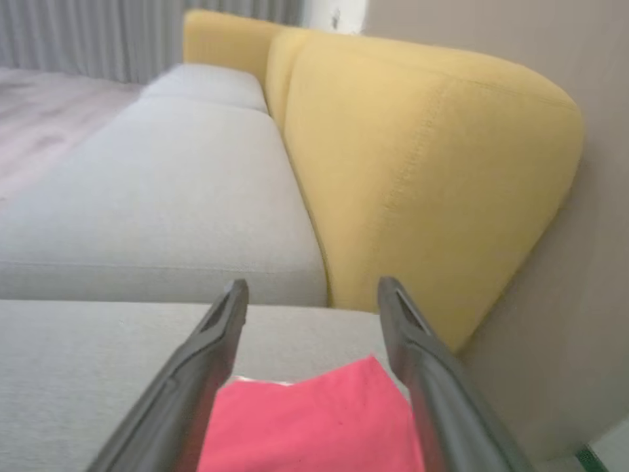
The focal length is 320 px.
pixel (57,412) depth (from camera) - 23.2 cm
the yellow backrest at pixel (426,164) depth value - 42.8 cm
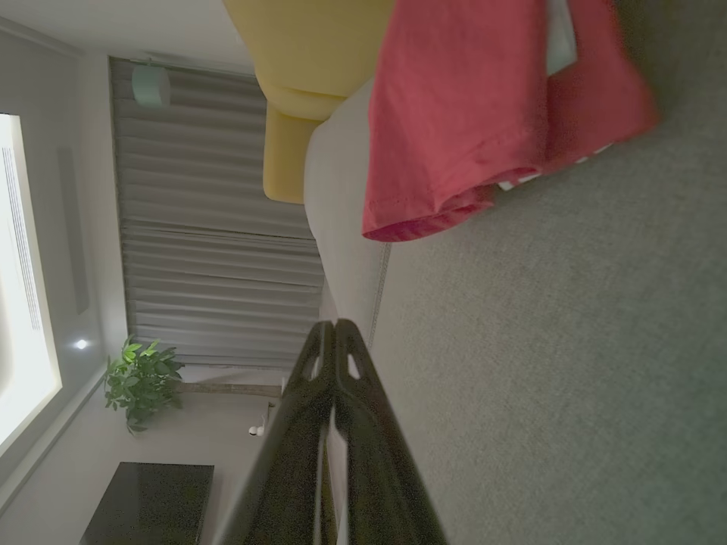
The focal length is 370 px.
pixel (232,240) depth (from camera) - 371.6 cm
the garment at pixel (459,113) depth value - 17.0 cm
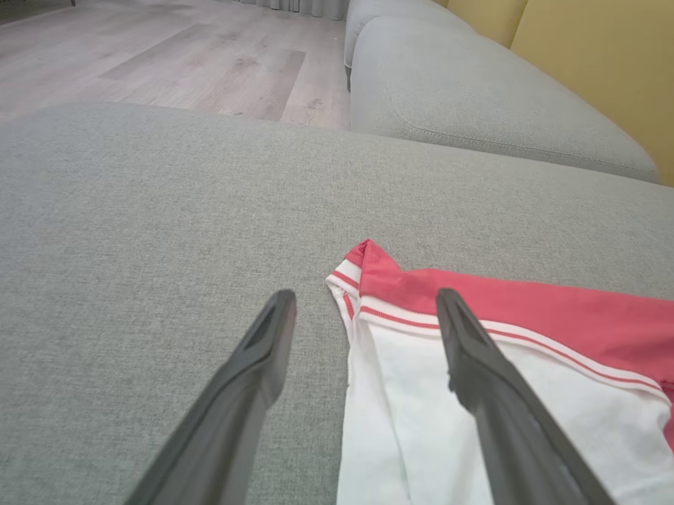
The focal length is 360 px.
pixel (69,411) depth (from camera) - 15.4 cm
pixel (3,205) depth value - 24.8 cm
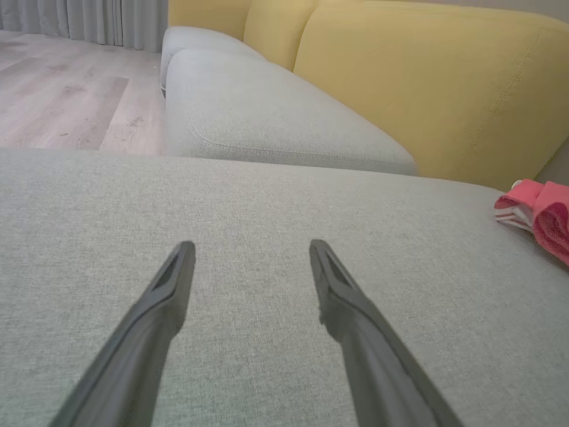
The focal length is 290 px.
pixel (363,314) depth (from camera) - 7.4 cm
pixel (384,242) depth value - 27.9 cm
